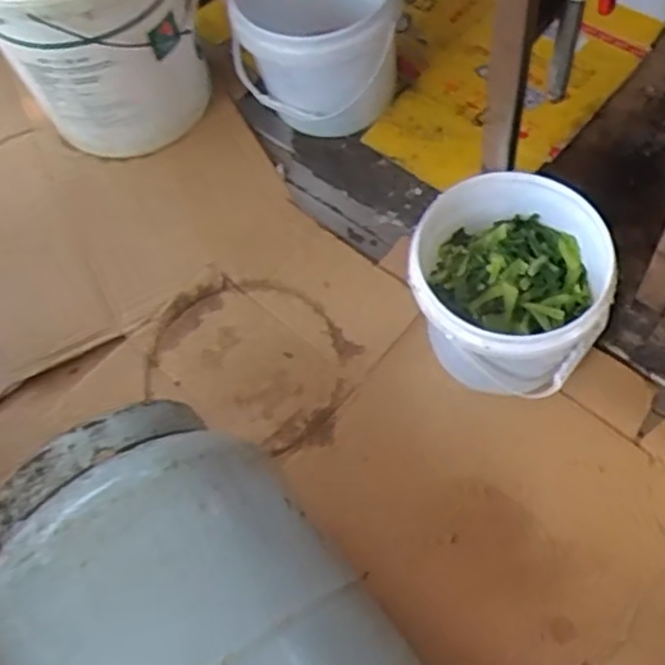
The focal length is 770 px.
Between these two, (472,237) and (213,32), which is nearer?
(472,237)

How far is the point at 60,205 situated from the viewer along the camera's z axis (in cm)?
122.9

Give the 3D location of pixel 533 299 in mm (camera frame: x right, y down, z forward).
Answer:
(247, -41, 923)

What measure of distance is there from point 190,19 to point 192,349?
0.486 meters

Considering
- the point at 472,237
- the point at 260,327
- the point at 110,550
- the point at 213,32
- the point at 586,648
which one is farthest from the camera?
the point at 213,32

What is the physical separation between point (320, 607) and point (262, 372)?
0.437 metres

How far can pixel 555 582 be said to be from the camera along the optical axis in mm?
915

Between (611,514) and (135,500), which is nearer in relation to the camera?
(135,500)

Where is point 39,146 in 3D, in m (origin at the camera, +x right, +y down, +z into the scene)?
(-0.475, -0.305, 1.278)

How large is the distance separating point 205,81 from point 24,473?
731 millimetres

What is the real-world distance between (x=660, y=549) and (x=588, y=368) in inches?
9.55

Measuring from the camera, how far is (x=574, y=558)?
924 mm

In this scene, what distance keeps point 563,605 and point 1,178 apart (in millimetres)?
1033

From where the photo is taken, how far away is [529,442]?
0.986m

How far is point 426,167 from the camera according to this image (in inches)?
47.77

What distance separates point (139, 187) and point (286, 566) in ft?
2.401

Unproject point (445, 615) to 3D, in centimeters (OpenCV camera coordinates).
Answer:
(13.1, 32.1, 89.8)

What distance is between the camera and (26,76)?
43.94 inches

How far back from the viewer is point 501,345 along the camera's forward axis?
84.8cm

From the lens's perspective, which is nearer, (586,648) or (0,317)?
(586,648)

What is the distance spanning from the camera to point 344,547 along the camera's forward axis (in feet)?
3.088

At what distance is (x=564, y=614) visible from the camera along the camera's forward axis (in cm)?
90.1

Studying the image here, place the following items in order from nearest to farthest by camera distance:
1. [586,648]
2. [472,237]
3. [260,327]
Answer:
[586,648] → [472,237] → [260,327]
